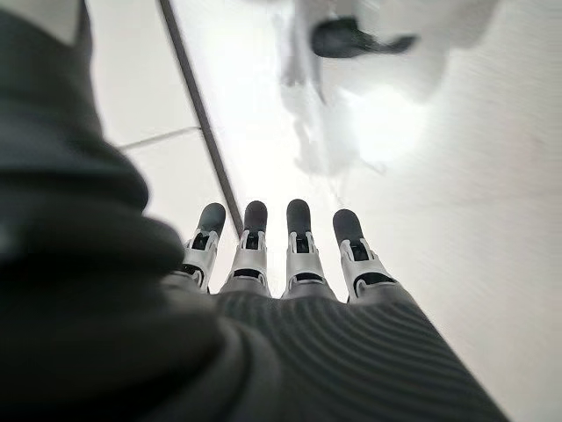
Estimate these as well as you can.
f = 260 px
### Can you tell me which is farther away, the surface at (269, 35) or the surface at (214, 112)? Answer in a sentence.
I'd go with the surface at (214, 112).

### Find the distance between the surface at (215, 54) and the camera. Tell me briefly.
About 56.1 cm.

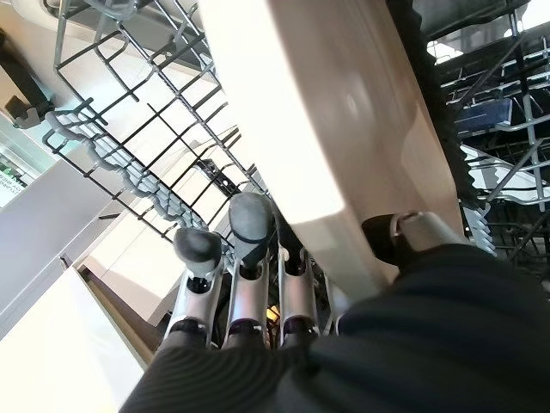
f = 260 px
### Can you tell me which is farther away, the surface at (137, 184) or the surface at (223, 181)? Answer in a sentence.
I'd go with the surface at (223, 181).

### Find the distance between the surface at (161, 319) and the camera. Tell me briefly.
About 40.5 cm.

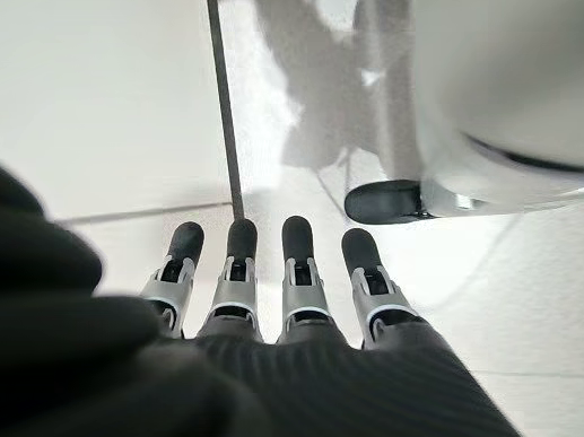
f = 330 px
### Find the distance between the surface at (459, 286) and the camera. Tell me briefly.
About 54.5 cm.

